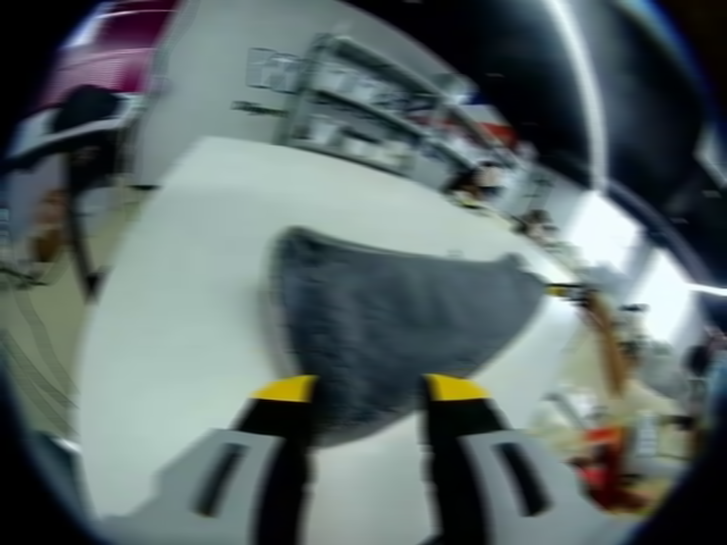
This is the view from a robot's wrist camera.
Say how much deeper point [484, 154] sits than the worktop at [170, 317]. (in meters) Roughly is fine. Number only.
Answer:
3.0
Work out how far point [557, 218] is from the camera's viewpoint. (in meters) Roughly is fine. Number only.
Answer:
4.4
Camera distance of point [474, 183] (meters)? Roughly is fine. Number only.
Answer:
2.2
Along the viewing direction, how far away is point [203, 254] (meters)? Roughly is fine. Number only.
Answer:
0.2
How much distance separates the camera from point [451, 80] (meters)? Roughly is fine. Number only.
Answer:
2.2
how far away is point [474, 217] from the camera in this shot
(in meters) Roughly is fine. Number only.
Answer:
1.2
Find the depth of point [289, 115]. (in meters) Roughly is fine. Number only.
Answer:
2.1
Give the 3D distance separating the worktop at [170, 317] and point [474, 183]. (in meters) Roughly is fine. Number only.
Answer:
2.6
